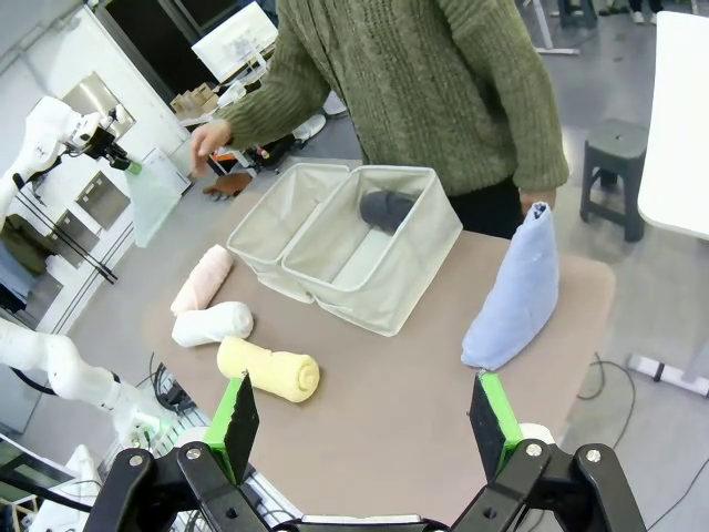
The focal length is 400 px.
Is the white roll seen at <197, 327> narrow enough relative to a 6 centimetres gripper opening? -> no
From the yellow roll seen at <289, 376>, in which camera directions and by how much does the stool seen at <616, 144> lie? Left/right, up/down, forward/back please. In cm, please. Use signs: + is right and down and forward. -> (117, -70, 68)
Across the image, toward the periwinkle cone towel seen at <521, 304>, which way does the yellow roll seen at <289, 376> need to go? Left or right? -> right
